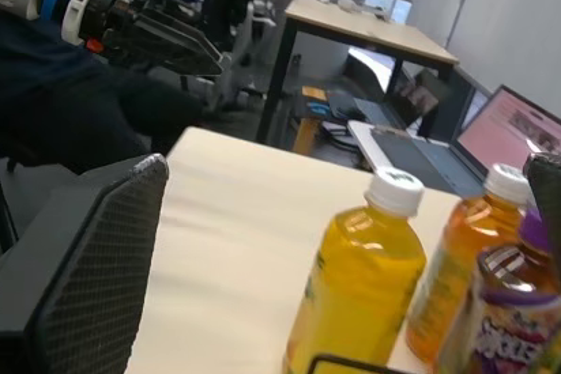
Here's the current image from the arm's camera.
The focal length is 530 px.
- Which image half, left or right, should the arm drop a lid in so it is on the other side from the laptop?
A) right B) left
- B) left
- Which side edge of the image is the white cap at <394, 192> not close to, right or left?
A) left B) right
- A) left
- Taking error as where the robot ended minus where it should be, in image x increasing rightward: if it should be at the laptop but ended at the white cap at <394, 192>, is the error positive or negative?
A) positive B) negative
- B) negative
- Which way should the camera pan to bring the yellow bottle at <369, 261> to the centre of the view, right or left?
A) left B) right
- B) right
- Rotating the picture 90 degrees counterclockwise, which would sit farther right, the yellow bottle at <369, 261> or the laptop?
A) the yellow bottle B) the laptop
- A) the yellow bottle
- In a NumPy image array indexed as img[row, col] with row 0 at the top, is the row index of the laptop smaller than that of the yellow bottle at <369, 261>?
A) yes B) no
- A) yes
